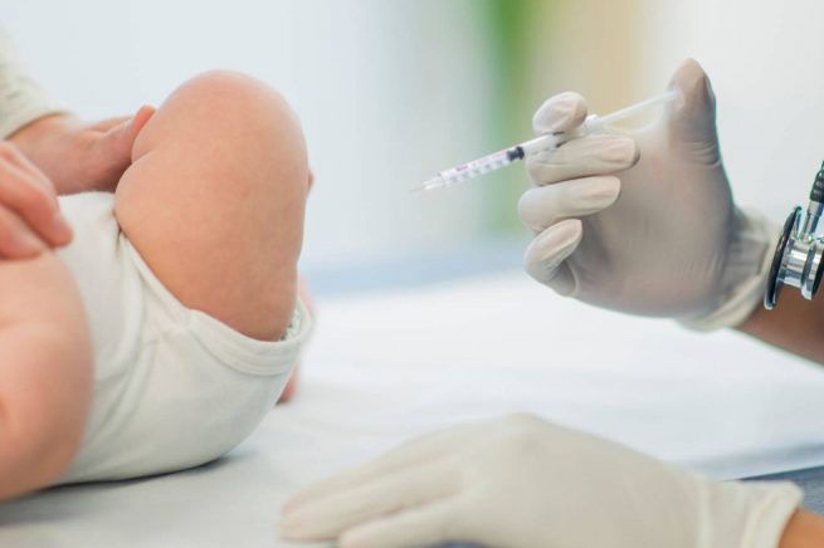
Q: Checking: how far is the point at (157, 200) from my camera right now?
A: In this image, the depth of the point at (157, 200) is roughly 66.7 cm.
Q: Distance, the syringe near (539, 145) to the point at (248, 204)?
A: Between the syringe near (539, 145) and the point at (248, 204), the distance is 17.0 cm.
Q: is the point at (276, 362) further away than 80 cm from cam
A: no
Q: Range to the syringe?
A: In this image, the depth of the syringe is roughly 76.0 cm.
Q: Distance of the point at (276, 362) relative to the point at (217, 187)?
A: The Euclidean distance from the point at (217, 187) to the point at (276, 362) measures 7.8 cm.
